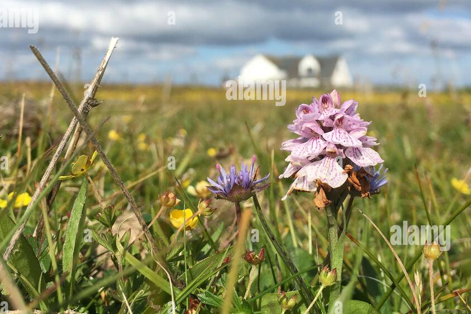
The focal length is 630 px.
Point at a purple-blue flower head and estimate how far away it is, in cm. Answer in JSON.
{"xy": [238, 182], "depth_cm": 23.5}
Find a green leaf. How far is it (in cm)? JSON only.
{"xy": [74, 237], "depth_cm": 24.5}
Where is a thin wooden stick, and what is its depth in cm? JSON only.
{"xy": [36, 194], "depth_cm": 22.6}
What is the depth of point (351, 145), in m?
0.217
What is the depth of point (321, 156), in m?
0.227
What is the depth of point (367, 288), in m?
0.281
